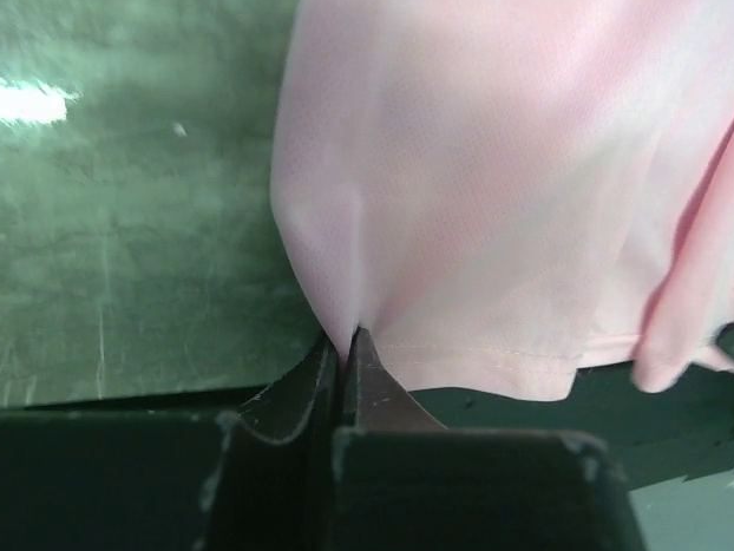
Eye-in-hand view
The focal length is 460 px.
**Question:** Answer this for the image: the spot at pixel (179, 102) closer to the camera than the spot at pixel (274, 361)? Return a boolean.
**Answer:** true

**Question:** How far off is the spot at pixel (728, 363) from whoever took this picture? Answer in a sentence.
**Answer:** The depth at the spot at pixel (728, 363) is 22.9 cm.

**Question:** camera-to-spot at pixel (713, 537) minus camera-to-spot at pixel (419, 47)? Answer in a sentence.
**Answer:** Relative to the camera, the spot at pixel (713, 537) is deeper than the spot at pixel (419, 47) by 33.7 cm.

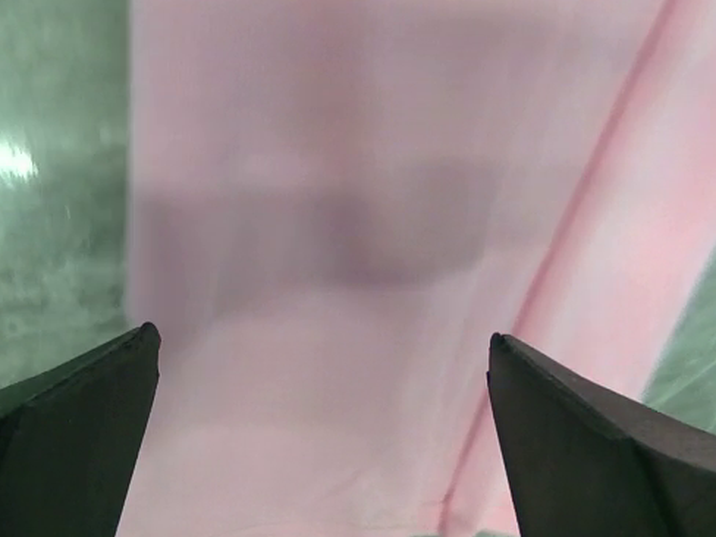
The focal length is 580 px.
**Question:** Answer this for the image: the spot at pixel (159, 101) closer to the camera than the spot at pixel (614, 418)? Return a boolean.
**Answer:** false

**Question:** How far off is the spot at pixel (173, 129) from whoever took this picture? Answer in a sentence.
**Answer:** The depth at the spot at pixel (173, 129) is 16.3 cm.

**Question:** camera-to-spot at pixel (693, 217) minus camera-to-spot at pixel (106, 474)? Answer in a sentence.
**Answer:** Relative to the camera, the spot at pixel (693, 217) is deeper than the spot at pixel (106, 474) by 12.9 cm.

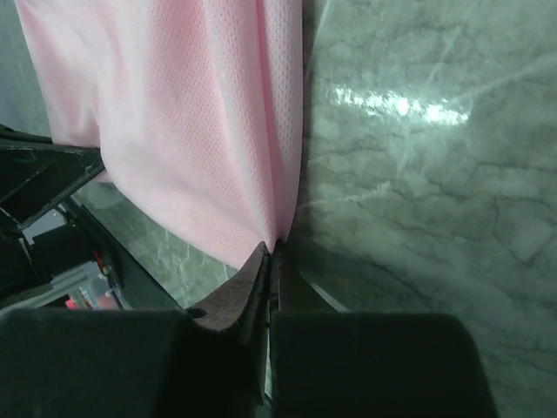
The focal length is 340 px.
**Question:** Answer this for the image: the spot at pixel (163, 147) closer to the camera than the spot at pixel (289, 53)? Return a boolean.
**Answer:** false

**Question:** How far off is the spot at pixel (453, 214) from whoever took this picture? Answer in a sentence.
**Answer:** The depth at the spot at pixel (453, 214) is 8.8 cm.

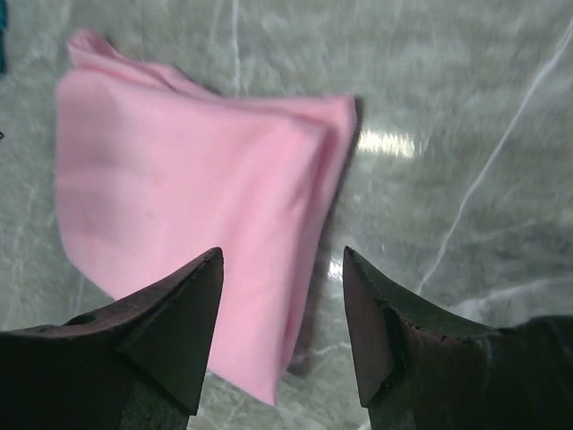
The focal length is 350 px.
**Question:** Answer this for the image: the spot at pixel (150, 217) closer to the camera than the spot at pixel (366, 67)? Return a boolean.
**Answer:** false

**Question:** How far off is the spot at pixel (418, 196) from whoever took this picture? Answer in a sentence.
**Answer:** The depth at the spot at pixel (418, 196) is 19.3 cm.

